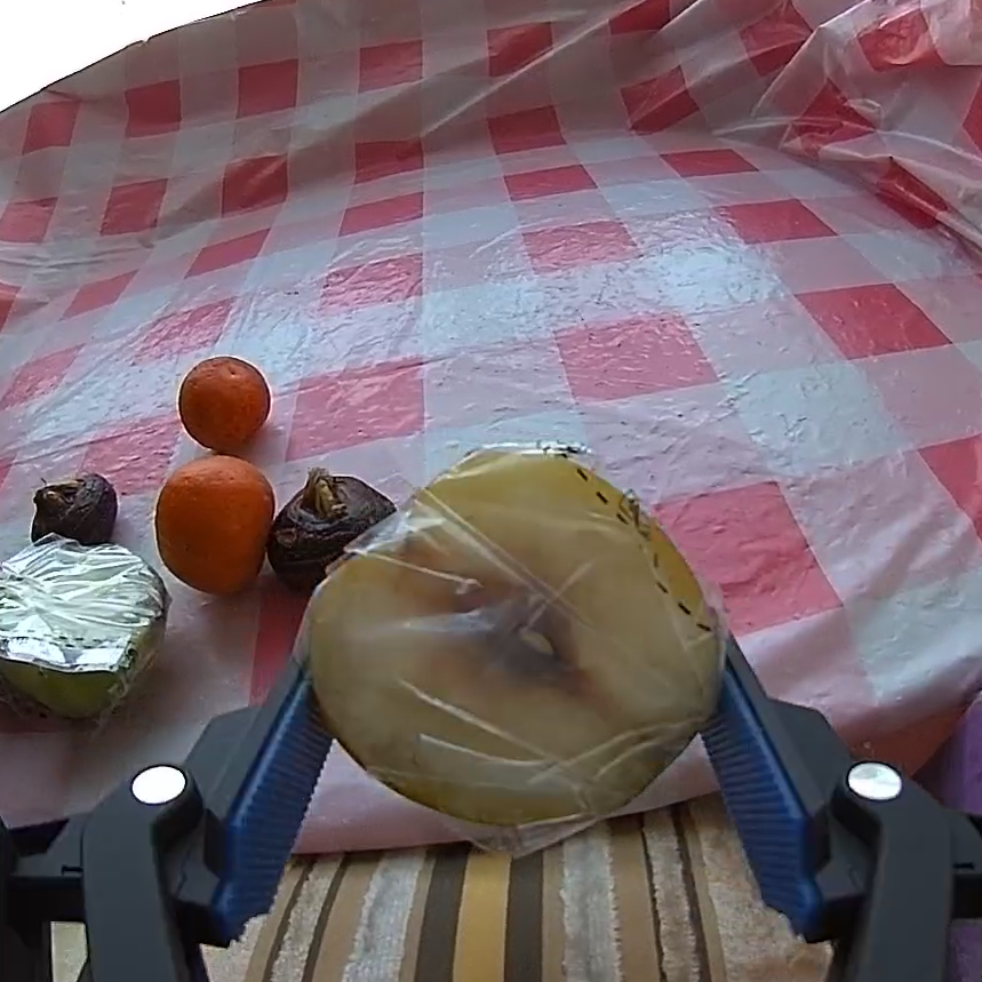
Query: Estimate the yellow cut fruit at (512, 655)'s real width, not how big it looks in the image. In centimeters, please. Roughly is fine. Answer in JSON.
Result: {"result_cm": 6}
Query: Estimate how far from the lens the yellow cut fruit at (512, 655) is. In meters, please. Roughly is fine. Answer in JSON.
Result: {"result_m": 0.10}
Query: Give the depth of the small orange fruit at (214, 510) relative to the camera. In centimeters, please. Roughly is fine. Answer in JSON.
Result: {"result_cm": 20}
